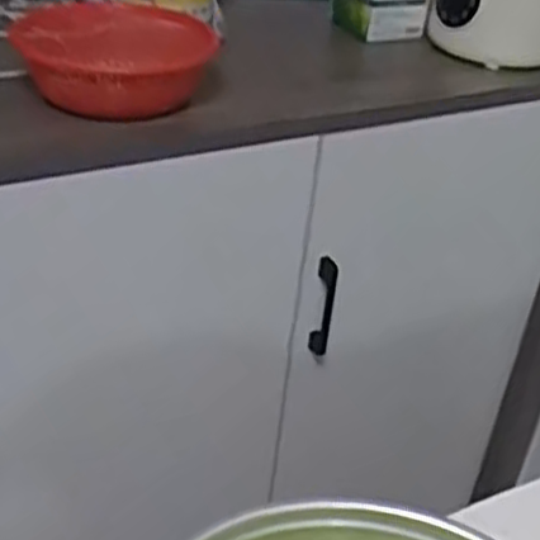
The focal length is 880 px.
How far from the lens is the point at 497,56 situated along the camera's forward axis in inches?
37.79

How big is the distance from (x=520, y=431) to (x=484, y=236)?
363 millimetres

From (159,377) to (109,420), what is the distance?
0.214 feet

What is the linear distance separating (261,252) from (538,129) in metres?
0.361

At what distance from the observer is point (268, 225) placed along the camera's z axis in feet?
2.747

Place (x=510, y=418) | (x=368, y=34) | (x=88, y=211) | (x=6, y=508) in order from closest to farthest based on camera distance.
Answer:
(x=88, y=211) < (x=6, y=508) < (x=368, y=34) < (x=510, y=418)

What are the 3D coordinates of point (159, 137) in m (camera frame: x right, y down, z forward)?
(-0.095, -0.114, 0.754)

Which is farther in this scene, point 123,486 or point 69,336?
point 123,486

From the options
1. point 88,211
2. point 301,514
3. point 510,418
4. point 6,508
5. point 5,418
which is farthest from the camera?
point 510,418

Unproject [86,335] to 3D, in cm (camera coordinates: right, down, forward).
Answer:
(-16.5, 5.9, 78.6)

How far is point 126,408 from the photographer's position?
875 mm

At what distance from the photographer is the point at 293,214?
0.847 metres

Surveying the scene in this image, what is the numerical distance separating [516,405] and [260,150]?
2.092 feet

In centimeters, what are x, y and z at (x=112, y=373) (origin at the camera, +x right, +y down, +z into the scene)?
(-15.0, 9.8, 83.1)

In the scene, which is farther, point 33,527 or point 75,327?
point 33,527

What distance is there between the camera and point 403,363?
108.3 centimetres

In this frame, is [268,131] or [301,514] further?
[268,131]

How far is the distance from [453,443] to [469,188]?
40.0cm

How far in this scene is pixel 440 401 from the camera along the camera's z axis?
3.802 feet

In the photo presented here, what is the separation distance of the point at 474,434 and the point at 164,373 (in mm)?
536

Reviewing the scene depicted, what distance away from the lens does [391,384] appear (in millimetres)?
1093

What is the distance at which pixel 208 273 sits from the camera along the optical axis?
2.724 feet

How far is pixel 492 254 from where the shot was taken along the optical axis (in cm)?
106.9
